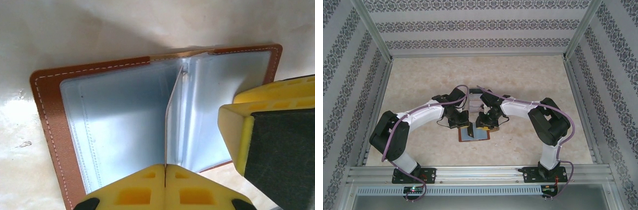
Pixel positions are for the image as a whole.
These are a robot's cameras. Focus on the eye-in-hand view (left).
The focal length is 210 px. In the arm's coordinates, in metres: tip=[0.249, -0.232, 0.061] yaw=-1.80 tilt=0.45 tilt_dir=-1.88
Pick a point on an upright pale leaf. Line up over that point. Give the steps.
Upright pale leaf: at (175, 107)
Going straight down, the gripper lands at: (132, 121)
Offset right in the picture ≈ 0.030 m
Offset up in the picture ≈ 0.004 m
Picture right, in the arm's axes = (cos(yaw), sin(yaw)) = (cos(-1.80), sin(-1.80)) = (-0.227, -0.974)
Picture up, in the arm's axes = (-sin(yaw), cos(yaw)) = (0.974, -0.227)
Move = offset right × picture right + offset up × picture up = 0.030 × (-0.227, -0.974) + 0.004 × (0.974, -0.227) = (-0.003, -0.030) m
Target = tip + move = (0.249, -0.232) + (-0.003, -0.030) = (0.246, -0.262) m
Distance to move = √((-0.003)² + (-0.030)²) = 0.030 m
Already lined up (within 0.02 m)? 0.030 ≥ 0.02, so no
